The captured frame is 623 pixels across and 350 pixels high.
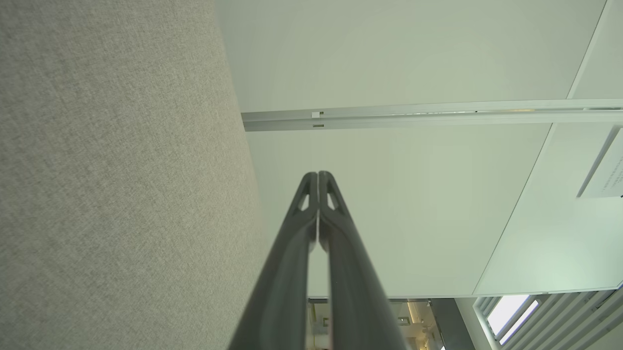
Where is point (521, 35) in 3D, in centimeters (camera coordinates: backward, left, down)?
(-54.7, -51.1, -33.7)

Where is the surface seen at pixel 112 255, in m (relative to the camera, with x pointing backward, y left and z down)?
(-0.161, 0.136, 0.055)

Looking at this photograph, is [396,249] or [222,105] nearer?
[222,105]

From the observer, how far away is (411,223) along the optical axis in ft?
3.024

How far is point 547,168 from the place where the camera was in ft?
2.424

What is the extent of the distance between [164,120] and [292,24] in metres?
0.518

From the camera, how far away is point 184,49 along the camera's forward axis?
23.8 centimetres

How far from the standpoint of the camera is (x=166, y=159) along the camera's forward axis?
0.697ft

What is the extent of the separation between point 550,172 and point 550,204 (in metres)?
0.142

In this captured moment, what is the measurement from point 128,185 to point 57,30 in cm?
10.2

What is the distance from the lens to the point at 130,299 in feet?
0.581

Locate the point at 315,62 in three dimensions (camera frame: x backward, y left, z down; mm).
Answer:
(-640, -13, -307)

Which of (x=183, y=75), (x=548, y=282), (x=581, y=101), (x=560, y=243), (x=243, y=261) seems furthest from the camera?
(x=548, y=282)

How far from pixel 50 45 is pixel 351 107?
2.126 feet

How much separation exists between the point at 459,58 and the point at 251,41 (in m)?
0.542

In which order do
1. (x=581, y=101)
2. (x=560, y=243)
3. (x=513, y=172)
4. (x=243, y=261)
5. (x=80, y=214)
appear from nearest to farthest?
(x=80, y=214), (x=243, y=261), (x=581, y=101), (x=513, y=172), (x=560, y=243)

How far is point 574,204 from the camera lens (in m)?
0.812

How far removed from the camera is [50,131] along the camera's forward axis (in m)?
0.121

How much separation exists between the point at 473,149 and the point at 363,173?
33.6 cm

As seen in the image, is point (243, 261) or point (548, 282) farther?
point (548, 282)

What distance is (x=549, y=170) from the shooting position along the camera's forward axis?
29.21 inches

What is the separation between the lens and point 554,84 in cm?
59.9

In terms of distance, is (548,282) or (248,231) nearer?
(248,231)
